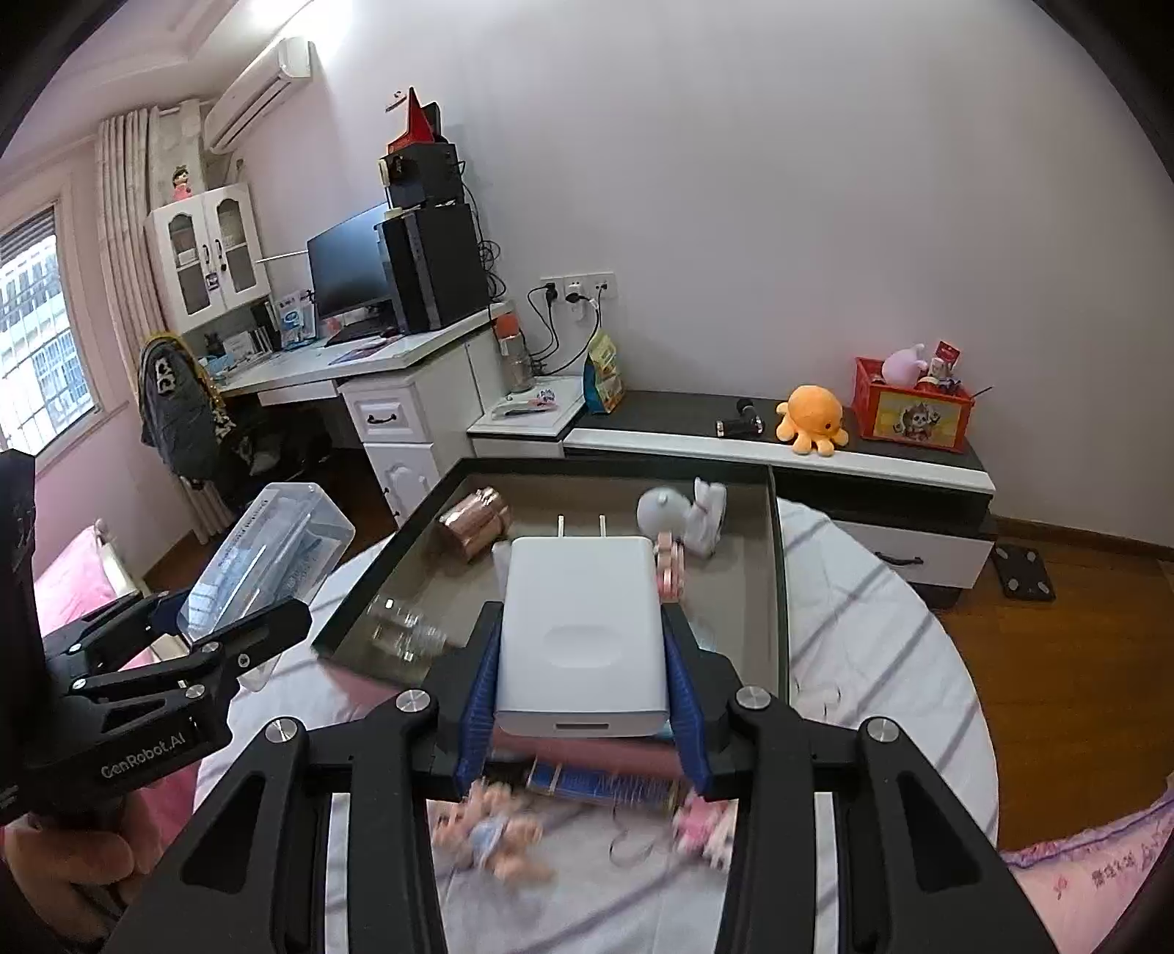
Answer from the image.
If the camera focused exactly on the white charger, would the copper-coloured roll be blurred because it lies in front of the focus or behind the focus?
Answer: behind the focus
A robot ignoring depth compares the image sizes of the copper-coloured roll and the white charger. Would it underestimate or overestimate the true size of the copper-coloured roll relative to the white charger?
Answer: underestimate
If the white figurine is handed over to where the copper-coloured roll sits, which way does it travel in the image, left or right?
Answer: left
Were the white figurine and the copper-coloured roll swapped, would the camera then see the white figurine to the right or left of the copper-coloured roll?
Answer: left
